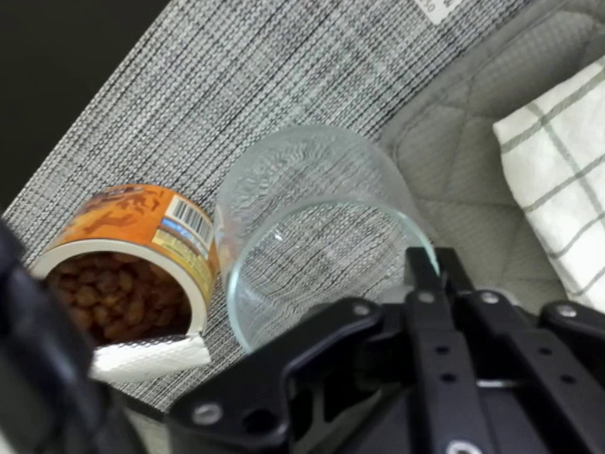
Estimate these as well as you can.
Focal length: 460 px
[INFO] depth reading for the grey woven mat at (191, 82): 0.241 m
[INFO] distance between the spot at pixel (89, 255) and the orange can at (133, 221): 0.033 m
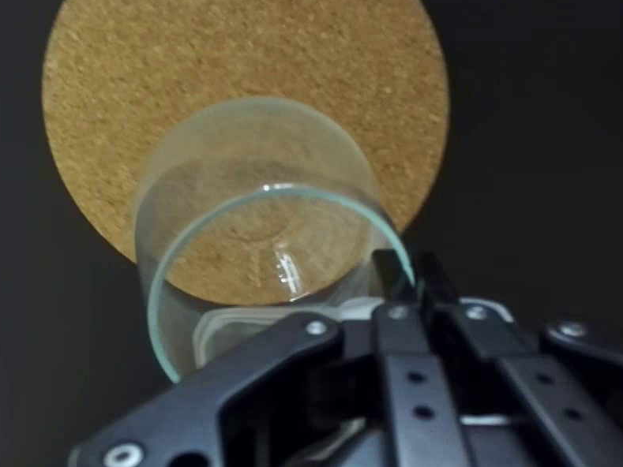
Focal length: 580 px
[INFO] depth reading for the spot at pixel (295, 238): 0.264 m
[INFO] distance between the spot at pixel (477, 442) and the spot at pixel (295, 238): 0.178 m
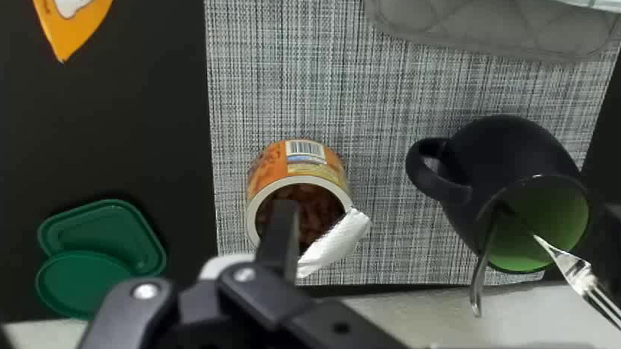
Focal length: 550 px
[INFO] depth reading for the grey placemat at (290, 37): 0.411 m
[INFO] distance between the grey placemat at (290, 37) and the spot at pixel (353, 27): 0.048 m
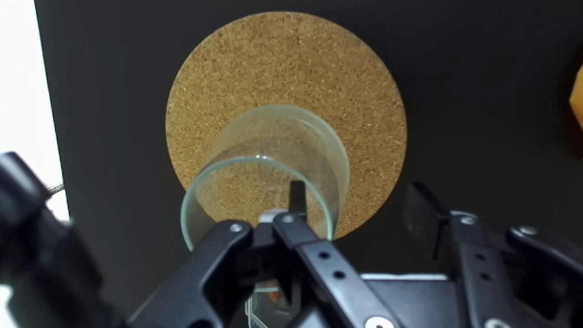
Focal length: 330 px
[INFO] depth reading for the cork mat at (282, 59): 0.233 m
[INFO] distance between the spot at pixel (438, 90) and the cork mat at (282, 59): 0.112 m
